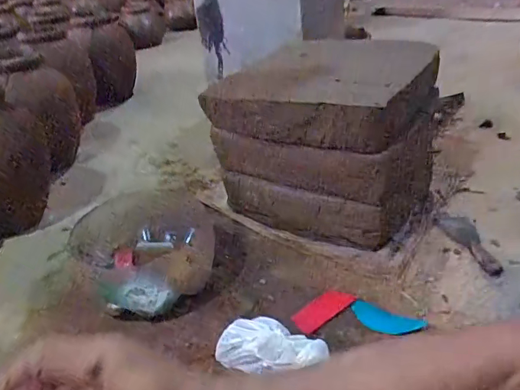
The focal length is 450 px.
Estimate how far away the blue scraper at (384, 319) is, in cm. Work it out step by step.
Edge pixels: (351, 304), (425, 328)
True span ≈ 12.4 cm
Span in the image = sqrt((425 - 351)^2 + (328 - 304)^2) = 78 px
Distance = focal length * true span / span in the image = 450 * 12.4 / 78 = 71.5 cm
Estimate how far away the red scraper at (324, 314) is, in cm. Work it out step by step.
Edge pixels: (301, 332), (352, 294)
True span ≈ 10.5 cm
Span in the image = sqrt((352 - 301)^2 + (332 - 294)^2) = 64 px
Distance = focal length * true span / span in the image = 450 * 10.5 / 64 = 73.8 cm
